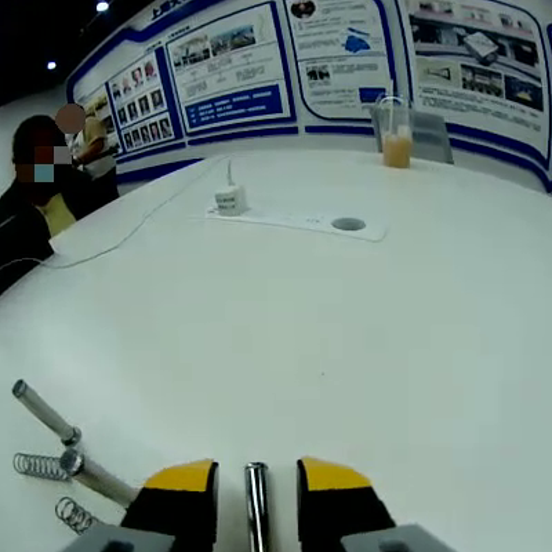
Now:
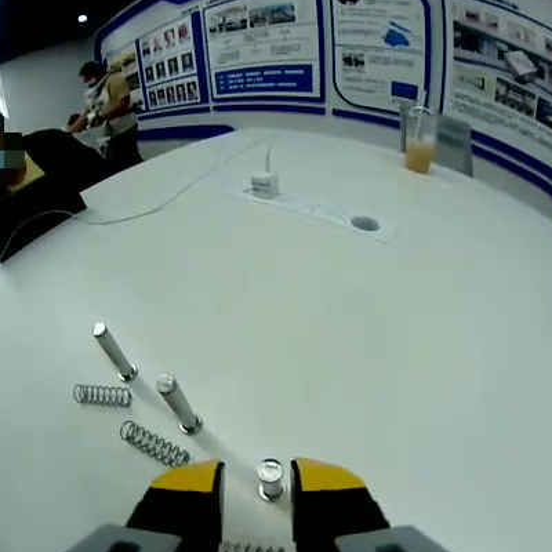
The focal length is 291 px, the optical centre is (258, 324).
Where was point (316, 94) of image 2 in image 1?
[287, 114]
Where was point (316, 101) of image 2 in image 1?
[288, 121]
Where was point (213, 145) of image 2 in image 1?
[180, 173]
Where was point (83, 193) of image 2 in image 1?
[52, 240]
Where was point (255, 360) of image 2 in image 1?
[219, 410]
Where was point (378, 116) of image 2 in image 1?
[352, 126]
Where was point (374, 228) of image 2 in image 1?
[359, 227]
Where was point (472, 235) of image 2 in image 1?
[470, 219]
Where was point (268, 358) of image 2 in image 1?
[235, 405]
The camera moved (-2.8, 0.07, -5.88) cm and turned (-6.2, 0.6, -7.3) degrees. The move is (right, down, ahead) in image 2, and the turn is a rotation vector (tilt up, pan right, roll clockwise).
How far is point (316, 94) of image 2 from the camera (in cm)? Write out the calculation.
Match in image 1: (287, 114)
Lens distortion: too large to triangulate
Depth ≈ 162.6 cm
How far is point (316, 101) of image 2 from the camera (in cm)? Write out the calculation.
Match in image 1: (288, 121)
Lens distortion: too large to triangulate
Depth ≈ 167.1 cm
